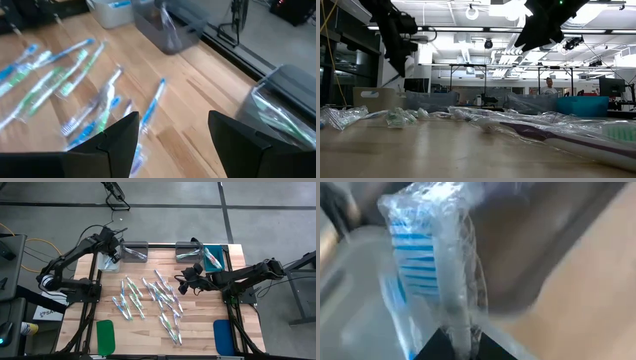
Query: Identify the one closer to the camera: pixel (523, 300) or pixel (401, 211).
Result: Pixel (401, 211).
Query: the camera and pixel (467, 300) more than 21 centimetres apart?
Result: No.
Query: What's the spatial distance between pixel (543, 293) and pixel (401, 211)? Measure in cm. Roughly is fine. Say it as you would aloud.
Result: Eighteen centimetres.
